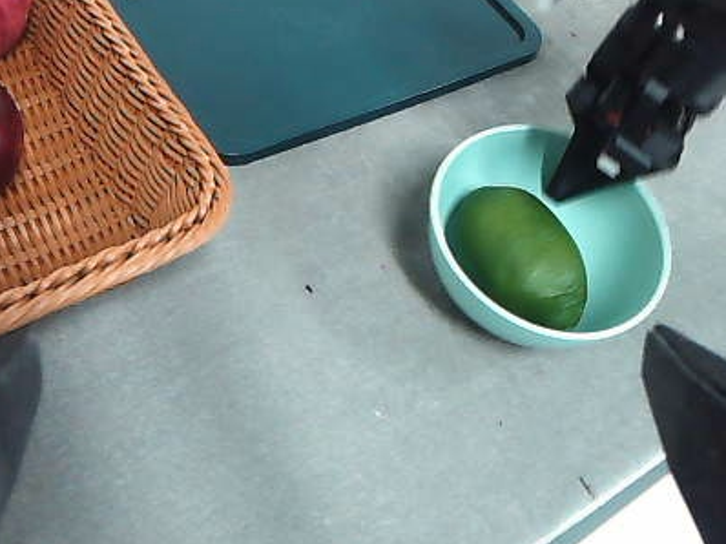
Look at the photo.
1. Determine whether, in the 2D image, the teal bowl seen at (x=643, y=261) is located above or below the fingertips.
Above.
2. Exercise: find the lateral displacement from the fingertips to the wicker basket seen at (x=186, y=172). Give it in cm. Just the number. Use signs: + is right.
-7.5
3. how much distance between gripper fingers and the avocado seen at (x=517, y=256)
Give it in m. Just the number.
0.292
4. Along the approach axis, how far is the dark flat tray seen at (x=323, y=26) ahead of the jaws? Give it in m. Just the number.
0.439
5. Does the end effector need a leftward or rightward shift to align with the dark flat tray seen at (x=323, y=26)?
left
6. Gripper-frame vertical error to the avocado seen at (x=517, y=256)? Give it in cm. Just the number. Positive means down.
11.7
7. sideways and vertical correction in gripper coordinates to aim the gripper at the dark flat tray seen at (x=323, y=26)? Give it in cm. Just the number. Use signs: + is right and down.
-1.5, 4.2
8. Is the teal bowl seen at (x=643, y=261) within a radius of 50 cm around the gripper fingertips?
Yep.
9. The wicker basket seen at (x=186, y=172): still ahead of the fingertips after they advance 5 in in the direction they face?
Yep.
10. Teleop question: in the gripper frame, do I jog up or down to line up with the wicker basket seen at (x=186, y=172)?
down
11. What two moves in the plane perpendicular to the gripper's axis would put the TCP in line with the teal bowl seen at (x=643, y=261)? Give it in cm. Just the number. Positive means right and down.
14.8, 12.5
